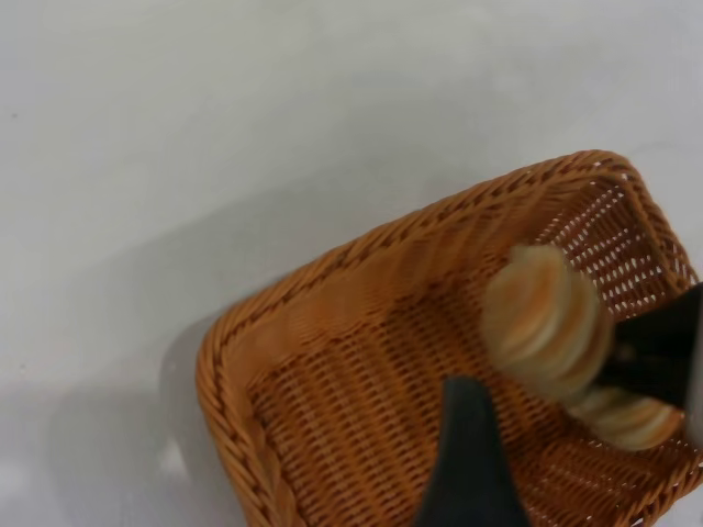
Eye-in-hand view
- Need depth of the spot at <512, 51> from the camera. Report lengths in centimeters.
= 53.2
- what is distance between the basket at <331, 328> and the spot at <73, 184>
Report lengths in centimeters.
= 17.1
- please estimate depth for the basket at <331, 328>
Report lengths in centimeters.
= 40.1
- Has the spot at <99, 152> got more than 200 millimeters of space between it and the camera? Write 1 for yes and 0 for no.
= 1
